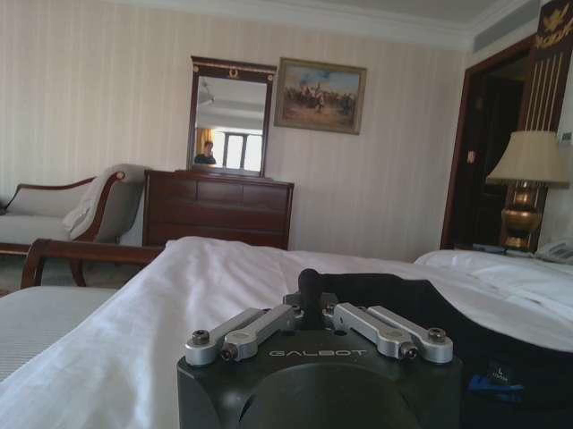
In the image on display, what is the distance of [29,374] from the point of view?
1.482 ft

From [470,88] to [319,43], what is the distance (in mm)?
1458

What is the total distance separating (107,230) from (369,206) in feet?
7.494

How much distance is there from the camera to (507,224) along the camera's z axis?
219.8 cm

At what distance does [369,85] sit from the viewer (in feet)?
10.811

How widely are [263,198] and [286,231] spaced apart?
12.56 inches

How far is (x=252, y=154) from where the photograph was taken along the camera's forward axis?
10.596 feet

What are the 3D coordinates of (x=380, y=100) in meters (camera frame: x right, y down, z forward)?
(0.869, -1.123, 3.321)

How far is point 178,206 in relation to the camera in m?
2.780

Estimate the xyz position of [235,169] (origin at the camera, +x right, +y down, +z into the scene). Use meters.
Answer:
(-0.484, -0.457, 3.231)

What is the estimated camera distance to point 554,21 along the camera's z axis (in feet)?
7.592

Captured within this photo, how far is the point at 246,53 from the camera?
316.0cm

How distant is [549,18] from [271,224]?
239.9 cm

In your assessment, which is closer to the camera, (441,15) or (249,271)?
(249,271)

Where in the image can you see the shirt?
(448, 307)

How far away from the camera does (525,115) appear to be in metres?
2.489

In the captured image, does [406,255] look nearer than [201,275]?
No

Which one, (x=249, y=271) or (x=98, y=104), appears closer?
(x=249, y=271)
